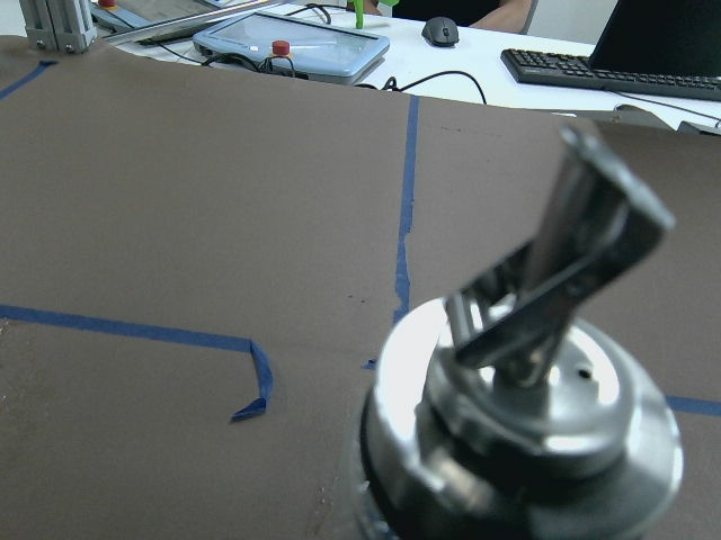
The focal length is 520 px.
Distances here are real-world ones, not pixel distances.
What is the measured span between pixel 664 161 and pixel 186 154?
481 mm

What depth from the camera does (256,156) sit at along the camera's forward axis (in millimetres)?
465

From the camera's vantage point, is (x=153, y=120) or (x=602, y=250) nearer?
(x=602, y=250)

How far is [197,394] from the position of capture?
0.276 meters

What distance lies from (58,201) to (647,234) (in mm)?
388

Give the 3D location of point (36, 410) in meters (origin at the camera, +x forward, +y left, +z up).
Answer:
(0.258, 0.162, -0.071)

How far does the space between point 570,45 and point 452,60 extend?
0.993 feet

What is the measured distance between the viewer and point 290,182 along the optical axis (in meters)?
0.439

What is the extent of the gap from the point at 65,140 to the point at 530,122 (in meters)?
0.469

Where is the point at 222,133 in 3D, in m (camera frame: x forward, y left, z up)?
(0.490, 0.130, 0.127)

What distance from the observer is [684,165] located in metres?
0.545

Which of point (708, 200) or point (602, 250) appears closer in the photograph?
point (602, 250)

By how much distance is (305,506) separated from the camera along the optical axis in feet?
0.778

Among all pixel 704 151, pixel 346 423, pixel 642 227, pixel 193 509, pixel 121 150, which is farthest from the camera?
pixel 704 151

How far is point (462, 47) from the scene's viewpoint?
1024 mm

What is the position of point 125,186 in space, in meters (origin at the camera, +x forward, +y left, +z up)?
(0.410, 0.185, 0.065)

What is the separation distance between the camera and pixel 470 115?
22.83 inches

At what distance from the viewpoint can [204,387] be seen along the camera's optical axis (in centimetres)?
27.9

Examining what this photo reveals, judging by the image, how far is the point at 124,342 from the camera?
0.296m

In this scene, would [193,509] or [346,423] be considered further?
[346,423]

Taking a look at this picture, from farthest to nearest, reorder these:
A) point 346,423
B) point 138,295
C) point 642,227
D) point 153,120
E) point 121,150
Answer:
point 153,120
point 121,150
point 138,295
point 346,423
point 642,227

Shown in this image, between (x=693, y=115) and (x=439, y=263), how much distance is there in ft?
2.469

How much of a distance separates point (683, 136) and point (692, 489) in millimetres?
477
